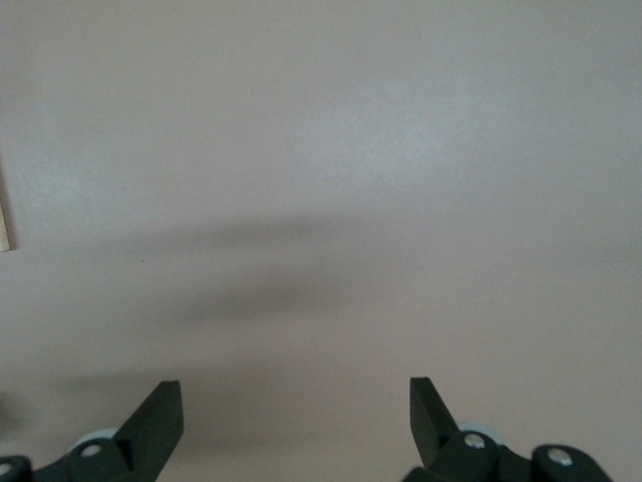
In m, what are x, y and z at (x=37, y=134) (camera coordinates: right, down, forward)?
(-0.381, -0.145, 0.512)

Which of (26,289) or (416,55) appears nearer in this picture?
(416,55)

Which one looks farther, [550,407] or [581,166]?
[550,407]

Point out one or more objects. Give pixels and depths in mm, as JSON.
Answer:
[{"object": "cutting board", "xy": [2, 239], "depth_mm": 530}]

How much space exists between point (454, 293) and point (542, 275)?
118 mm

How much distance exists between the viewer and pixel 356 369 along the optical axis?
54.9 centimetres

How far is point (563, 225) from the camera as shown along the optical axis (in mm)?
505

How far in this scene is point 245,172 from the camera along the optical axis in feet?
1.674

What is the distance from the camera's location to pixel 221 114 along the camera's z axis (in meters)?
0.499

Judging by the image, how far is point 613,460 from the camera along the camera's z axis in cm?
55.6

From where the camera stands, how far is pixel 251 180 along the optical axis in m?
0.512

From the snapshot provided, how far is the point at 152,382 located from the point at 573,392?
602mm

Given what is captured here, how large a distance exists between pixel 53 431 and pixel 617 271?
0.842 m

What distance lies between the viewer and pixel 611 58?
46.9 cm

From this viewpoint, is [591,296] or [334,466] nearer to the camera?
[591,296]

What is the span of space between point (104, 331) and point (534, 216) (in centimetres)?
61.5

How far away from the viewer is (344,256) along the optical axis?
20.61 inches

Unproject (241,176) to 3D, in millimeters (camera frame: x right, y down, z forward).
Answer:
(-108, -87, 512)
